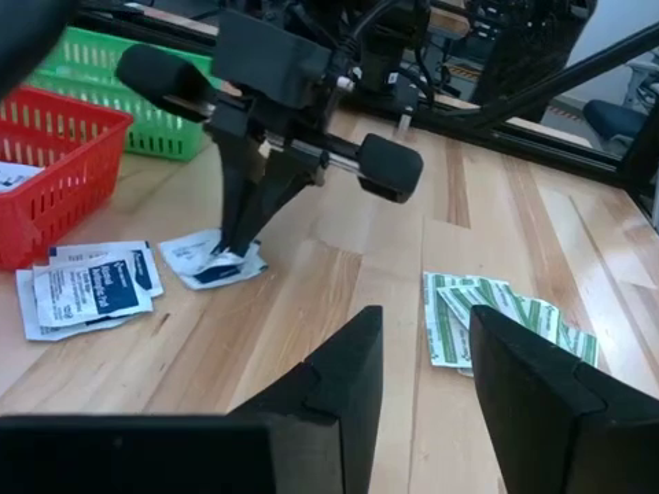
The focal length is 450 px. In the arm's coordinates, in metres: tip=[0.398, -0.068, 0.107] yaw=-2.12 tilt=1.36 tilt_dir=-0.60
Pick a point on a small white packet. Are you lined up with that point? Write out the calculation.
Small white packet: pixel (88, 288)
Going straight down, the gripper lands: below the image
Gap right in the image ≈ -0.149 m
Gap up in the image ≈ 0.103 m
Image right, in the arm's axes = (cos(yaw), sin(yaw)) = (cos(-2.12), sin(-2.12)) = (-0.522, -0.853)
Image up, in the arm's axes = (-sin(yaw), cos(yaw)) = (0.853, -0.522)
Move = gap right × image right + gap up × image up = -0.149 × (-0.522, -0.853) + 0.103 × (0.853, -0.522) = (0.166, 0.073) m
Target = tip + move = (0.398, -0.068) + (0.166, 0.073) = (0.564, 0.005) m
Distance to move = √(0.166² + 0.073²) = 0.181 m
Lined up (within 0.02 m)? 0.181 ≥ 0.02, so no
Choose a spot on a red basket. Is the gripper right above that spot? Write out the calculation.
Red basket: pixel (45, 131)
Going straight down, the gripper lands: below the image
Gap right in the image ≈ -0.224 m
Gap up in the image ≈ 0.201 m
Image right, in the arm's axes = (cos(yaw), sin(yaw)) = (cos(-2.12), sin(-2.12)) = (-0.522, -0.853)
Image up, in the arm's axes = (-sin(yaw), cos(yaw)) = (0.853, -0.522)
Move = gap right × image right + gap up × image up = -0.224 × (-0.522, -0.853) + 0.201 × (0.853, -0.522) = (0.288, 0.086) m
Target = tip + move = (0.398, -0.068) + (0.288, 0.086) = (0.686, 0.018) m
Distance to move = √(0.288² + 0.086²) = 0.301 m
Lined up (within 0.02 m)? 0.301 ≥ 0.02, so no
